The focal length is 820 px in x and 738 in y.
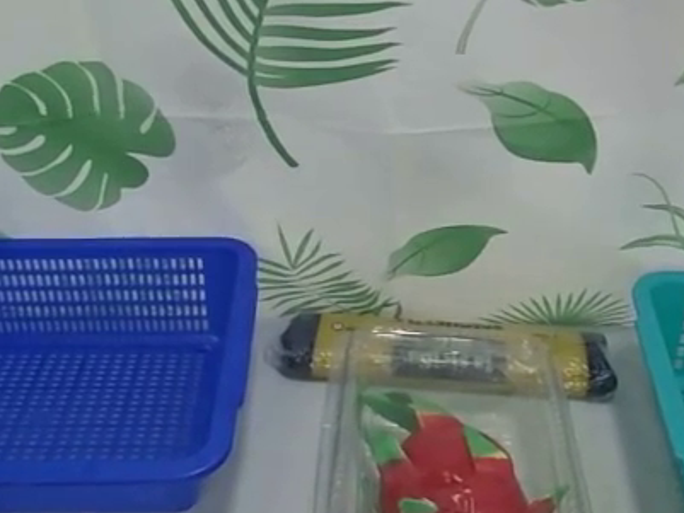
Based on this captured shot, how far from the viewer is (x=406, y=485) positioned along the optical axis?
20.46 inches

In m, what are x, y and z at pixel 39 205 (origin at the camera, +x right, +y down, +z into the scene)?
(-0.249, -0.047, 0.674)

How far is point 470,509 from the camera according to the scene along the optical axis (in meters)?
0.504

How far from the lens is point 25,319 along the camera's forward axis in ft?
2.458

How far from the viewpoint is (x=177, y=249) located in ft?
2.401

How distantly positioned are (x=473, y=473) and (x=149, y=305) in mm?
366

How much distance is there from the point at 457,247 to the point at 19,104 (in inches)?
14.35

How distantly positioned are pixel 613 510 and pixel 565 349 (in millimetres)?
151

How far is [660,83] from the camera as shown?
57.2 cm

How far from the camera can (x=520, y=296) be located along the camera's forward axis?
73.1 cm

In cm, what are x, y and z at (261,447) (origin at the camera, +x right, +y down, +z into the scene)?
(-6.4, 16.7, 65.2)

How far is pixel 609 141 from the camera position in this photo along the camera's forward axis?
60.5 centimetres

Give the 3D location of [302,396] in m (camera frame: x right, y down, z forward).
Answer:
(-0.033, 0.129, 0.687)

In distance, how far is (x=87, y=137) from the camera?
2.113 feet

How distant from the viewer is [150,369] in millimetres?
721
